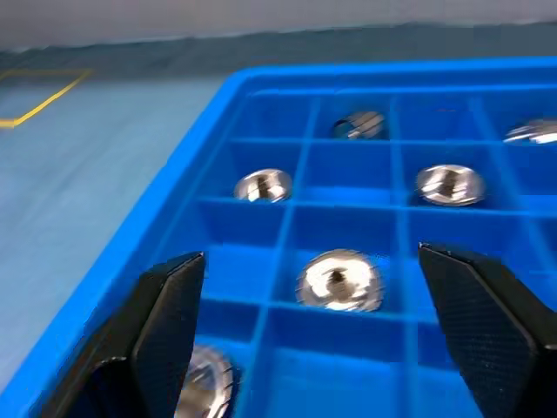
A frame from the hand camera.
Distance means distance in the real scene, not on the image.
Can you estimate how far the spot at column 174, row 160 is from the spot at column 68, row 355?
10.3 centimetres.

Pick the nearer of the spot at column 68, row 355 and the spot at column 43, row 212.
The spot at column 68, row 355.

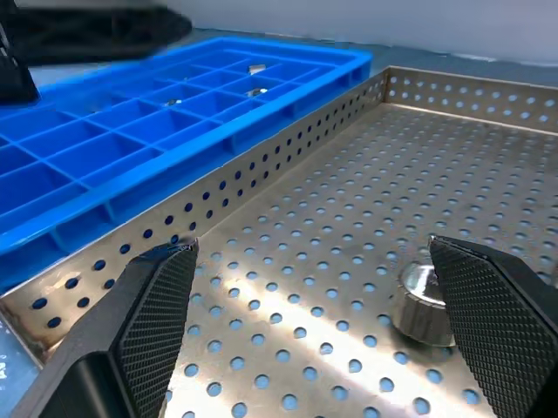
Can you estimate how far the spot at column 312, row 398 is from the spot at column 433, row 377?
5.6 centimetres.

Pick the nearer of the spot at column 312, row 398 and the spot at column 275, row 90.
The spot at column 312, row 398.

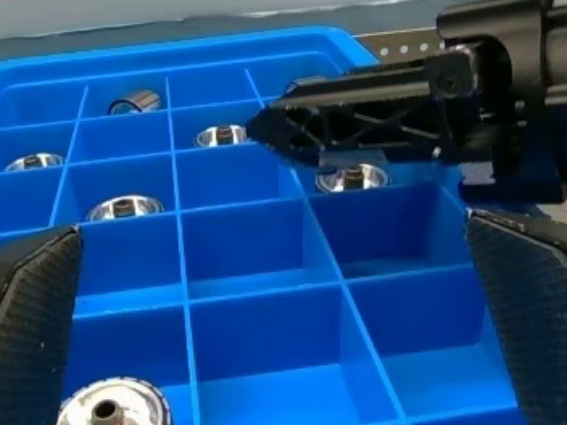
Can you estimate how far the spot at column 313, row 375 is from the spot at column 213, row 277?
6.8 centimetres.

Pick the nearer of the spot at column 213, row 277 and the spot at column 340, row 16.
The spot at column 213, row 277.

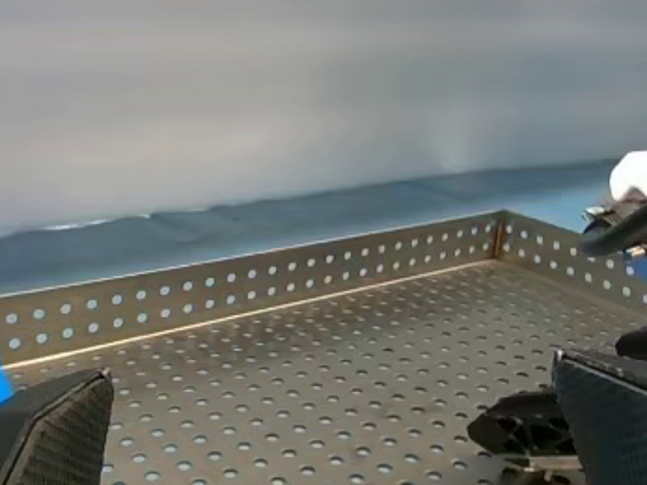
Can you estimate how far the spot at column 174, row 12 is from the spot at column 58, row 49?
10.7 centimetres.

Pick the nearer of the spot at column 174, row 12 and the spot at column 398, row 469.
The spot at column 398, row 469.

